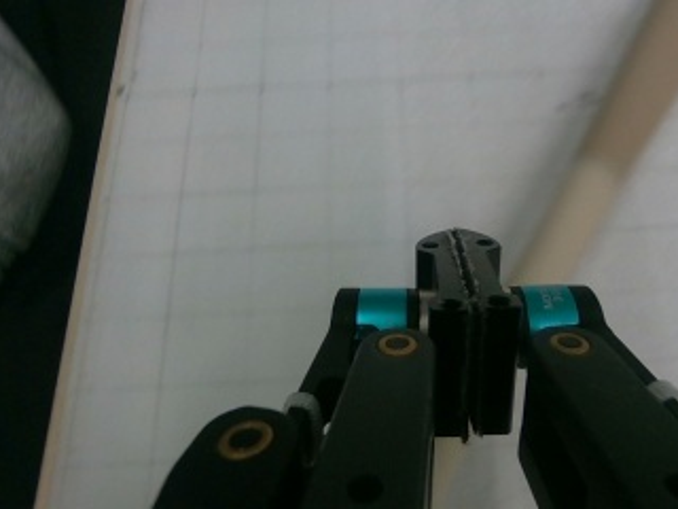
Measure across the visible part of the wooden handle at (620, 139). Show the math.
Actual span ≈ 1.8 cm
Edge pixels: (593, 123), (643, 152)
Span in the image = √((643 − 593)² + (152 − 123)²) = 58 px
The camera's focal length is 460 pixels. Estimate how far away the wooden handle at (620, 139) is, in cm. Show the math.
Distance from the camera = focal length × actual span / span in the image = 460 × 1.8 / 58 = 14.3 cm
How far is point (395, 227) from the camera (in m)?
0.14
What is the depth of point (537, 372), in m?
0.06
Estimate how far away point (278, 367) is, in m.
0.13
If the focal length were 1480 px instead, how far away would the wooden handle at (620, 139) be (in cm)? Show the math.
Distance from the camera = focal length × actual span / span in the image = 1480 × 1.8 / 58 = 45.9 cm
